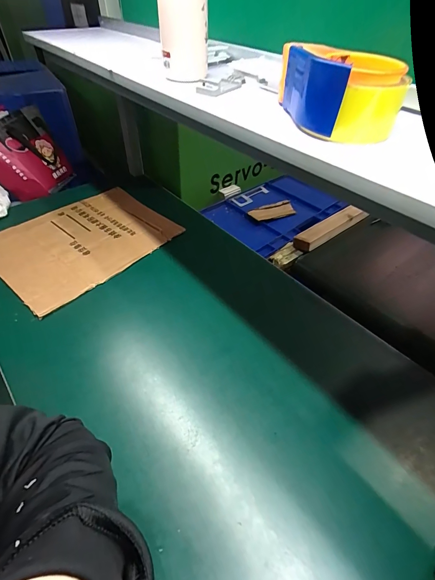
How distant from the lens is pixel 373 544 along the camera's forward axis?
15.42 inches

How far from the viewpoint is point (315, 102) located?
11.66 inches

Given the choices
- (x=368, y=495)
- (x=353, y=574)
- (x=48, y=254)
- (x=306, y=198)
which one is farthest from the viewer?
(x=306, y=198)

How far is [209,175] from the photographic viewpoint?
43.62 inches

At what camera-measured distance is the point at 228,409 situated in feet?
1.679

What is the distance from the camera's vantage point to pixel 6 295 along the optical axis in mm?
673

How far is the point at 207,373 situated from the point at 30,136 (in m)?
0.953

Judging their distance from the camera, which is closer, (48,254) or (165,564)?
(165,564)

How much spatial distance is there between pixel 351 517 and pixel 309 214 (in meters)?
0.877

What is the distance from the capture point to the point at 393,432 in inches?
19.34

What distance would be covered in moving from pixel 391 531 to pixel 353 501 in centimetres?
5.2

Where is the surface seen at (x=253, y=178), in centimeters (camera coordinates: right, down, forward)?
(14.7, -45.3, 123.5)

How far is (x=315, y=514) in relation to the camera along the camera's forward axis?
1.361 ft

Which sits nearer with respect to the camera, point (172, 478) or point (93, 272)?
point (172, 478)

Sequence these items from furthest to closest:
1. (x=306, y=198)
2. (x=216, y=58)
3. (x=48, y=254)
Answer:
(x=306, y=198) → (x=48, y=254) → (x=216, y=58)

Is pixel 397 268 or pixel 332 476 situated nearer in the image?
pixel 332 476

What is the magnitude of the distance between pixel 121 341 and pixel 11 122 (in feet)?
2.644

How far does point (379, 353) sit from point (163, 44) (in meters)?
0.629

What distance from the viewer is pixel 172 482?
0.438 metres

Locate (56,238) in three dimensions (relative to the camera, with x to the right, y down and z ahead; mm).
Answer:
(-420, -134, 794)

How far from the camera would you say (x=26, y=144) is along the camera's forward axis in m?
0.923

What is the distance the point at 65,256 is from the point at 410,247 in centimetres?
90.3

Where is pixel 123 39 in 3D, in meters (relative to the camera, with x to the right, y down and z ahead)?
(-0.222, -0.591, 0.719)
